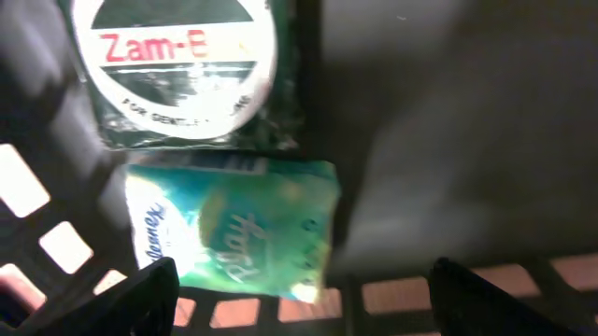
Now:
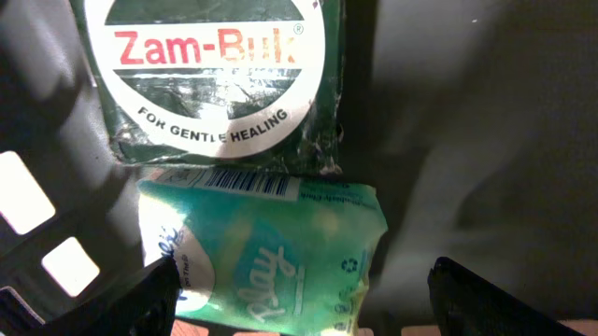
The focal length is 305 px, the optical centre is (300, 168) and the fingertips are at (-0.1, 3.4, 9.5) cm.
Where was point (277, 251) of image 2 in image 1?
[248, 217]
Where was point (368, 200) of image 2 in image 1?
[324, 171]
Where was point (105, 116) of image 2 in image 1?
[94, 106]
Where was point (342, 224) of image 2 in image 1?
[302, 192]
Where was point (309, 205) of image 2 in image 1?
[274, 178]
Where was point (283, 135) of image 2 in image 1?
[247, 117]
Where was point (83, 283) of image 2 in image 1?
[77, 262]
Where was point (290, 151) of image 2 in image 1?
[254, 131]
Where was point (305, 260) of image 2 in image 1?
[272, 224]
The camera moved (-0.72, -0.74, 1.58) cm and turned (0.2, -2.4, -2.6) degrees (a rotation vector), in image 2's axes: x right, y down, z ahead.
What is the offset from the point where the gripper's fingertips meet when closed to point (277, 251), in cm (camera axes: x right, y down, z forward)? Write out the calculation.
In image 1: (248, 217)
Lens distortion: small
Without the rotation = (248, 217) rotated by (-0.2, 2.4, 2.6) degrees = (259, 216)
Parallax in y = 216 - 251 = -35 px
Pixels from centre = 216 - 168 = 48 px
Depth = (focal length * move down - pixels from centre * move ahead) / parallax = (305 * (-0.74) - 48 * 1.58) / (-35) = (-225.7 - 75.84) / (-35) = -301.54 / (-35) = 8.6 cm
Right of the camera = (x - centre x) * depth / focal length = (277 - 300) * 8.6 / 305 = -0.6 cm
Down from the camera = (y - centre y) * depth / focal length = (251 - 168) * 8.6 / 305 = 2.3 cm
From the fingertips = (right, down, depth) - fingertips = (-0.6, 2.3, 8.6) - (-0.1, 3.4, 9.5) = (-0.5, -1.1, -0.9) cm
Between the fingers? maybe
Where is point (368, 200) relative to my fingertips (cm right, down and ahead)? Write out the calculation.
In image 1: (324, 171)
Lens distortion: small
Without the rotation = (324, 171) rotated by (-0.2, 2.4, 2.6) degrees = (337, 173)
Parallax in x = 337 - 368 = -31 px
Pixels from centre = 337 - 300 = 37 px
Depth = (focal length * move right - pixels from centre * move ahead) / parallax = (305 * (-0.72) - 37 * 1.58) / (-31) = (-219.6 - 58.46) / (-31) = -278.06 / (-31) = 9.0 cm
Right of the camera = (x - centre x) * depth / focal length = (368 - 300) * 9.0 / 305 = 2.0 cm
Down from the camera = (y - centre y) * depth / focal length = (200 - 168) * 9.0 / 305 = 0.9 cm
From the fingertips = (right, down, depth) - fingertips = (2.0, 0.9, 9.0) - (-0.1, 3.4, 9.5) = (2.1, -2.5, -0.5) cm
Between the fingers? no
